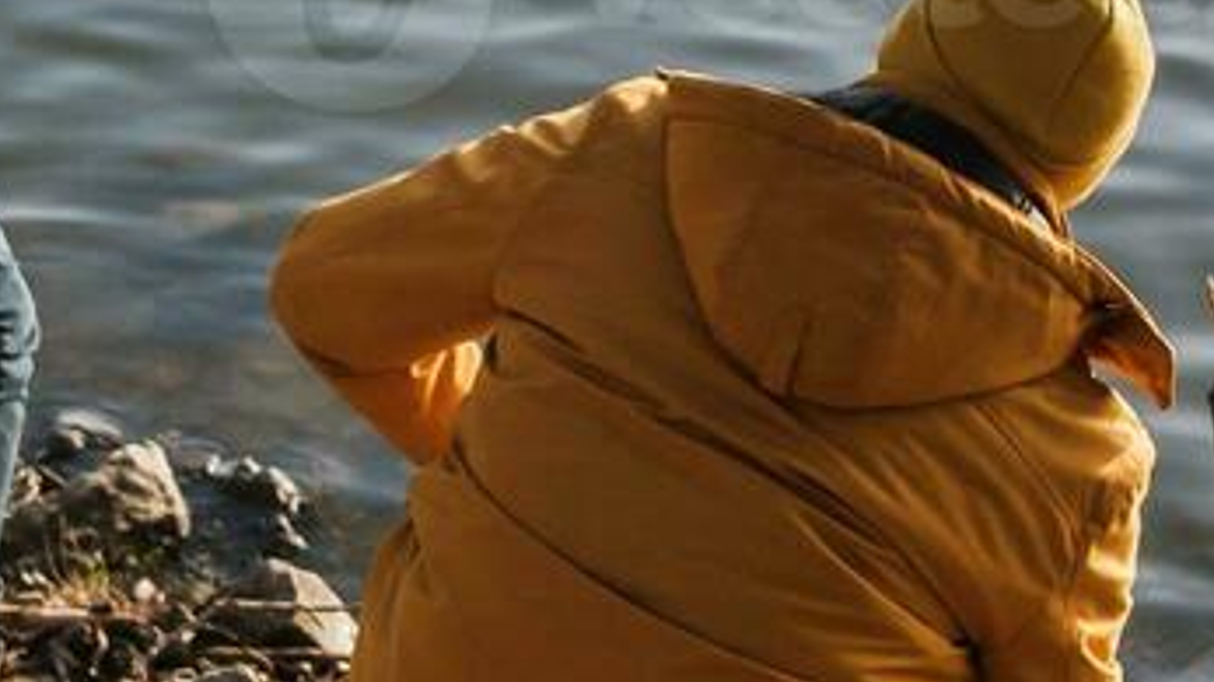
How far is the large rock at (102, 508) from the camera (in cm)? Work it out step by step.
Edge pixels: (13, 513), (192, 513)
True span ≈ 33.5 cm
Span in the image = 192 − 13 = 179 px
Focal length ≈ 3170 px
Depth = focal length × true span ÷ span in the image = 3170 × 33.5 ÷ 179 = 593.3 cm
